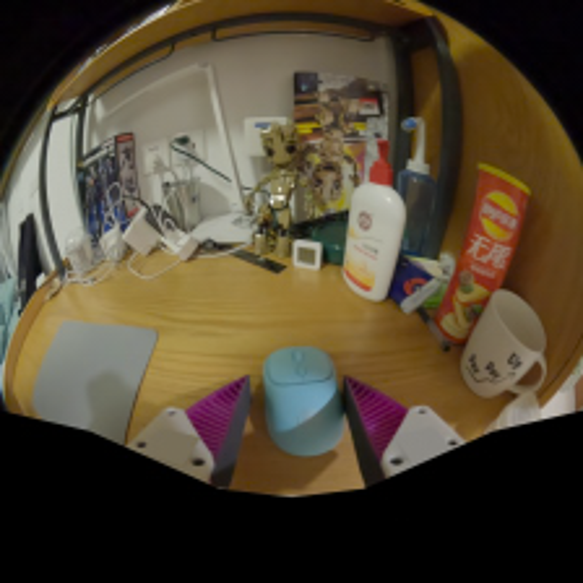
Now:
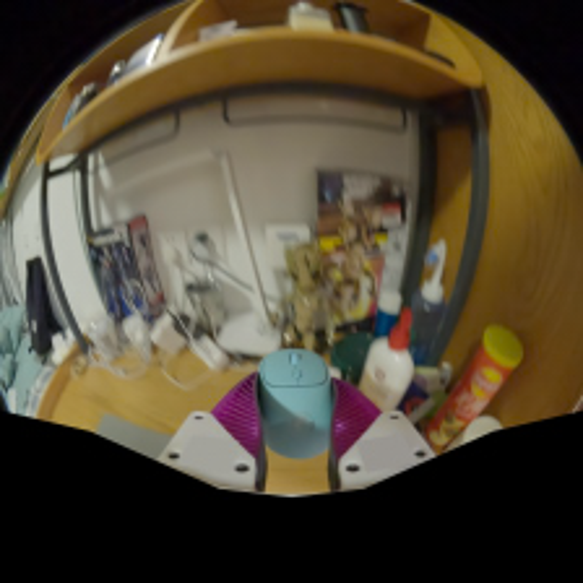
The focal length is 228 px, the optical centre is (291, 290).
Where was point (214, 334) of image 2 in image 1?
[188, 229]
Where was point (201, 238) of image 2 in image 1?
[183, 140]
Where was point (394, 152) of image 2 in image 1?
[370, 67]
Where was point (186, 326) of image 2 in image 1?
[157, 215]
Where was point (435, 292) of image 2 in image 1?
[421, 167]
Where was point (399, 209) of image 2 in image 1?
[376, 103]
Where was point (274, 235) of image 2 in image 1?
[252, 125]
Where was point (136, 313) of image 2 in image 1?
[114, 225]
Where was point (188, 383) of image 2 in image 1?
[152, 275]
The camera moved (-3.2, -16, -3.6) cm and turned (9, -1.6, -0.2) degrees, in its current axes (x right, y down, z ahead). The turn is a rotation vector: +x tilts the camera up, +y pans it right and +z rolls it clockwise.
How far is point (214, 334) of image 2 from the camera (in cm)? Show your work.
Match in image 1: (188, 229)
Lens distortion: too large to triangulate
Depth ≈ 50.2 cm
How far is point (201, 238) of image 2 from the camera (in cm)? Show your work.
Match in image 1: (183, 140)
Lens distortion: too large to triangulate
Depth ≈ 48.1 cm
